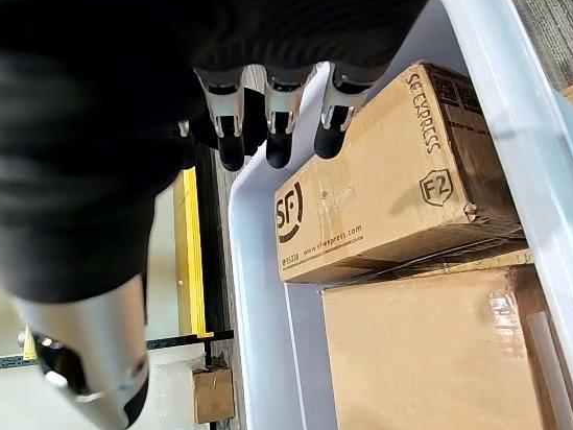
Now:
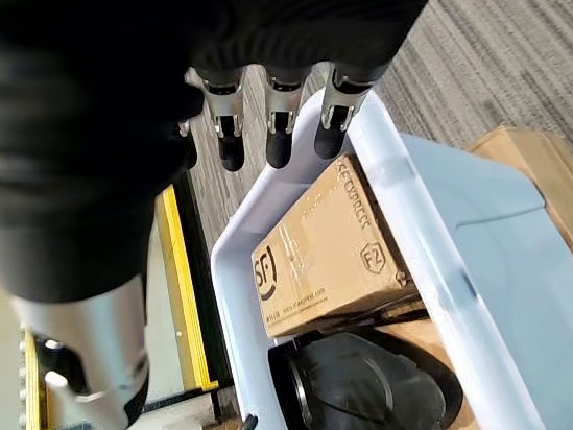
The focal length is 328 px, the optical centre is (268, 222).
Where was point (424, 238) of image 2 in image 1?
[538, 138]
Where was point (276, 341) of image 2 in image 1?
[288, 289]
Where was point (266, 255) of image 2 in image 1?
[293, 192]
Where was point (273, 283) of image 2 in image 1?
[297, 223]
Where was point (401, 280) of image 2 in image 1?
[469, 214]
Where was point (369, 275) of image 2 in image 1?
[427, 207]
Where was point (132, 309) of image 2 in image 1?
on the gripper
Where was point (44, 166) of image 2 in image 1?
on the gripper
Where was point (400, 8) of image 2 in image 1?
on the gripper
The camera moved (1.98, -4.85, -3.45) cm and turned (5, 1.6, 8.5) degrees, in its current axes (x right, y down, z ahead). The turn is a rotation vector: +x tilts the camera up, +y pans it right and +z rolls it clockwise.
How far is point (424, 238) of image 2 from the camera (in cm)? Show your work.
In image 1: (538, 138)
Lens distortion: small
Without the rotation = (538, 138) rotated by (-5, -1.6, -8.5) degrees = (505, 133)
Disparity in y = 133 - 238 = -105 px
Pixels from centre = 133 - 222 = -89 px
Depth = (focal length * move down - pixels from centre * move ahead) / disparity = (328 * (-4.85) - (-89) * (-3.45)) / (-105) = (-1590.8 - 307.05) / (-105) = -1897.85 / (-105) = 18.1 cm
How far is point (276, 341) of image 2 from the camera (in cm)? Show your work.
In image 1: (288, 289)
Lens distortion: small
Without the rotation = (288, 289) rotated by (-5, -1.6, -8.5) degrees = (291, 316)
Disparity in y = 316 - 341 = -25 px
Pixels from centre = 316 - 222 = 94 px
Depth = (focal length * move down - pixels from centre * move ahead) / disparity = (328 * (-4.85) - 94 * (-3.45)) / (-25) = (-1590.8 - (-324.3)) / (-25) = -1266.5 / (-25) = 50.7 cm
